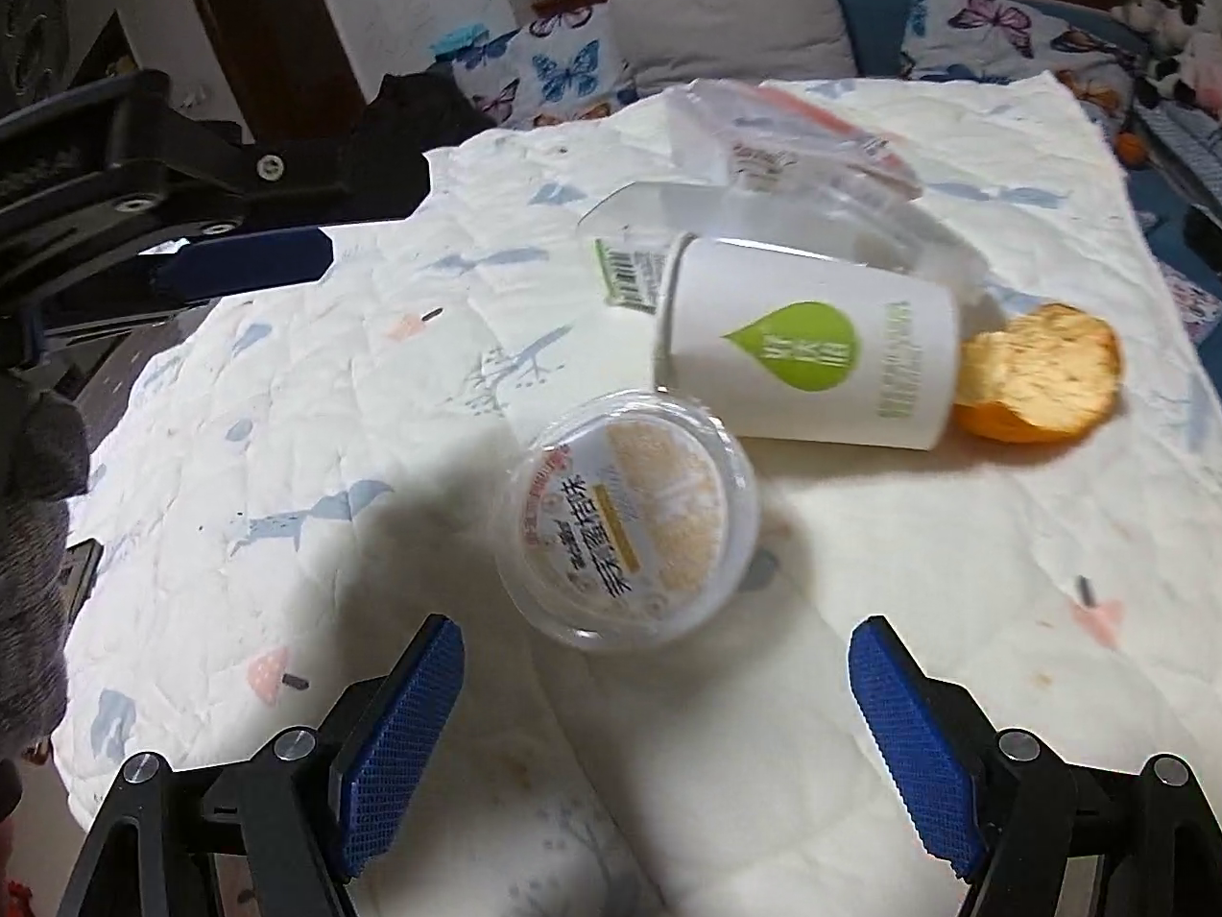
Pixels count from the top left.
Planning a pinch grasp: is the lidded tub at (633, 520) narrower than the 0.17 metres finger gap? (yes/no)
yes
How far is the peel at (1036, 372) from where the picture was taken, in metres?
The depth is 0.174 metres.
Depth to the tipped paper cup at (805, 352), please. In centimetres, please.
About 14.9 centimetres from the camera.
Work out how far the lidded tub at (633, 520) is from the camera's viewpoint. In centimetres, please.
Its depth is about 15.4 centimetres.
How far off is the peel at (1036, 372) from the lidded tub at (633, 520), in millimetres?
Best guess: 147 millimetres.
